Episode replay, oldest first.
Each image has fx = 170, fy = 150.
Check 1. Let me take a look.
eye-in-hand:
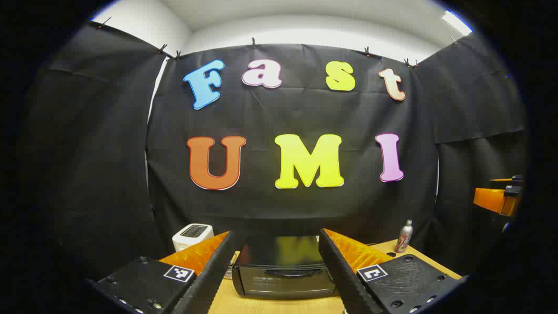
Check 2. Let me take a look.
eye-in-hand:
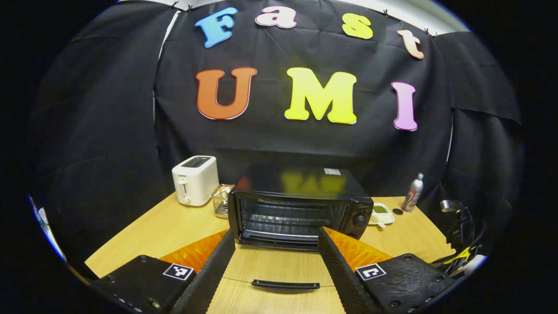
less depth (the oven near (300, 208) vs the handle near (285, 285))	The handle.
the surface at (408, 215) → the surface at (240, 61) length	1072 mm.
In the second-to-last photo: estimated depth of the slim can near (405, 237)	460 mm.
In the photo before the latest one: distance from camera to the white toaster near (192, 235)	486 mm.
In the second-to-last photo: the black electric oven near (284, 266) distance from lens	313 mm.
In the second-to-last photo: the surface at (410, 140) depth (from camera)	759 mm.
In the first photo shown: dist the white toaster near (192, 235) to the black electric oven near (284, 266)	369 mm.
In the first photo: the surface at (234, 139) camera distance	808 mm.
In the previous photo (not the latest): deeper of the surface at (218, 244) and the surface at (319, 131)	The surface at (319, 131).
